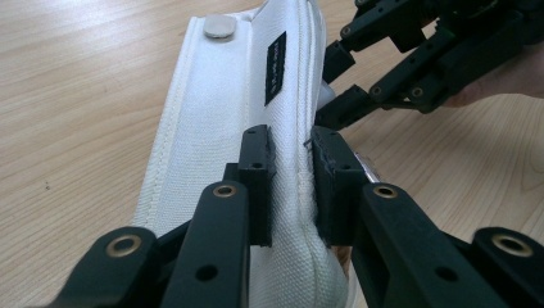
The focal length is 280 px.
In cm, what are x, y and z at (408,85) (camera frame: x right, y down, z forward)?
(7.3, -3.7, 14.7)

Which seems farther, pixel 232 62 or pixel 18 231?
pixel 232 62

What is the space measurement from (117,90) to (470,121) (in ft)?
0.955

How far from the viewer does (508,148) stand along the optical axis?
0.231 meters

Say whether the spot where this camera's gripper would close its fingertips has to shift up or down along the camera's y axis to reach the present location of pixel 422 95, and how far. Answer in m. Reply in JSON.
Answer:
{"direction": "up", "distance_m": 0.032}

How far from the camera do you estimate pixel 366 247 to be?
3.02 inches

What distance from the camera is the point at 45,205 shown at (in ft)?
0.514

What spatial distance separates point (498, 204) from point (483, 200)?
0.012 m

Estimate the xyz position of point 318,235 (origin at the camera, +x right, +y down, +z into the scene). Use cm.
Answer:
(1.5, 2.6, 9.1)

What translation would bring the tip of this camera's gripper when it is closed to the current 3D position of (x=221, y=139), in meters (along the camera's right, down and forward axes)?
(-0.042, -0.012, 0.067)

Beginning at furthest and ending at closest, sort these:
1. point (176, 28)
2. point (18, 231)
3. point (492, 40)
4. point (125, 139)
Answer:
point (176, 28) > point (125, 139) > point (18, 231) > point (492, 40)

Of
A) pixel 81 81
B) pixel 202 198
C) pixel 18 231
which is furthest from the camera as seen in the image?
pixel 81 81

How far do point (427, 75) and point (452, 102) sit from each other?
3.5 cm

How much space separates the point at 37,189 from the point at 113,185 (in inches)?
1.60

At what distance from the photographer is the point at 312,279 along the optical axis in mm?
83

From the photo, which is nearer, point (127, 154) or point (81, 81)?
point (127, 154)

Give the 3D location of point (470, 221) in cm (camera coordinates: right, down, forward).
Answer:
(13.6, 4.6, 19.0)

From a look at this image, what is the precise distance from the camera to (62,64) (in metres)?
0.211

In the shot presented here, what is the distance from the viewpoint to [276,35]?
0.171 m

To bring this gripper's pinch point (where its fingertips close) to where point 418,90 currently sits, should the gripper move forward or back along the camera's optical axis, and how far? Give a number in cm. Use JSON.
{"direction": "forward", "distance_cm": 3.2}

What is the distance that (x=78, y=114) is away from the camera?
0.624 ft

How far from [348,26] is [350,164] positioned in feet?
0.454

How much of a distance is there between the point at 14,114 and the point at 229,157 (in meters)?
0.147

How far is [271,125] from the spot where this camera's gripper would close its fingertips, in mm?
24

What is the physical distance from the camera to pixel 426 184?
201 mm

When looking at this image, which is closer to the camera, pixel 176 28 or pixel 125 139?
pixel 125 139

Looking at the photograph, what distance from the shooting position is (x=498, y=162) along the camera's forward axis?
22.1cm
